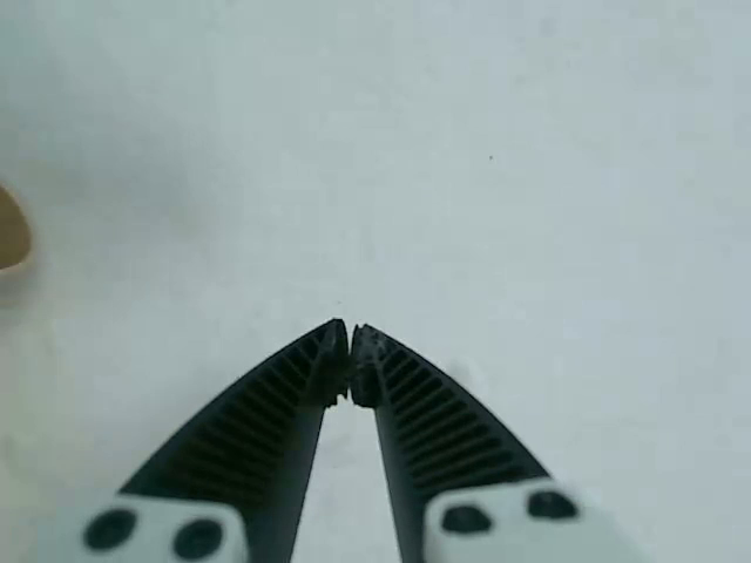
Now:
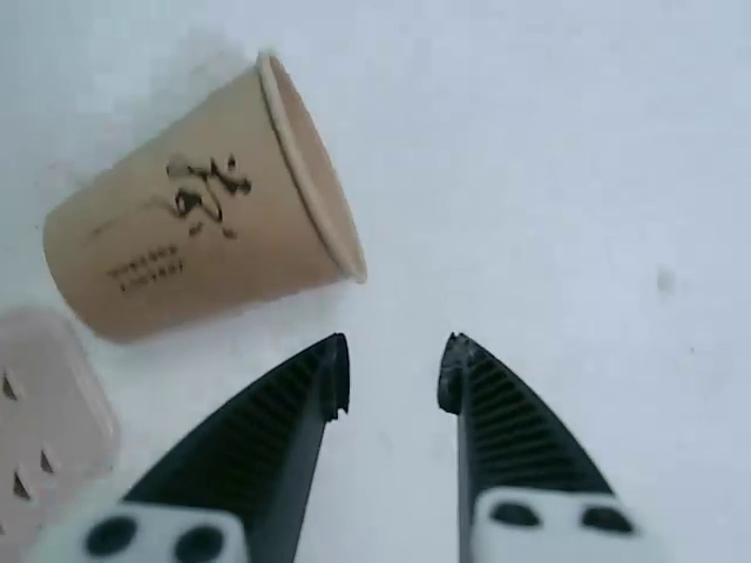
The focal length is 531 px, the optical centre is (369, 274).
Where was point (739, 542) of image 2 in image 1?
out of view
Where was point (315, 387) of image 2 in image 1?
on the gripper
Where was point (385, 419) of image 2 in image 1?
hidden
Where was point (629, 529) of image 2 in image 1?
on the gripper
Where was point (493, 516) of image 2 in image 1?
on the gripper
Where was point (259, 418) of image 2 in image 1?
on the gripper
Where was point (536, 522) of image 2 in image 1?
on the gripper
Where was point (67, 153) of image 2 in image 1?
out of view
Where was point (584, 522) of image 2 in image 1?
on the gripper
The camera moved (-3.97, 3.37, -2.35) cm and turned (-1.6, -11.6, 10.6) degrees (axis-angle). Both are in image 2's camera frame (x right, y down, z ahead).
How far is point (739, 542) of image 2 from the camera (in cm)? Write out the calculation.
Match in image 1: out of view, so can't triangulate
Estimated depth ≈ 25.8 cm
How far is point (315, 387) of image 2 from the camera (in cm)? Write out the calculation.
Match in image 1: it moves with the camera, so can't triangulate
Estimated depth ≈ 11.6 cm
